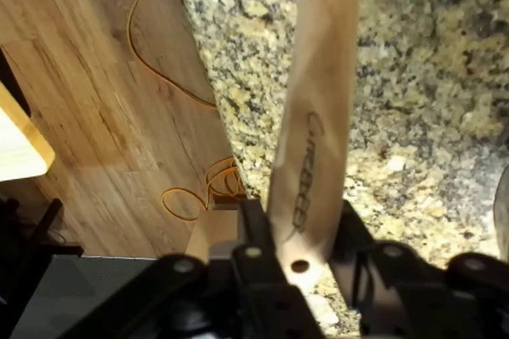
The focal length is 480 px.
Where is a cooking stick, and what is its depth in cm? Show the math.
Location: (313, 114)
Edges: (283, 113), (349, 121)
Apparent span = √((349 - 283)² + (121 - 113)²) = 66 px
True span ≈ 1.9 cm
Distance from the camera = focal length · true span / apparent span = 480 · 1.9 / 66 = 13.8 cm
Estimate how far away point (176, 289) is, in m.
0.111
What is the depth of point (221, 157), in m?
1.697
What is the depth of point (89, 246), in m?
2.400
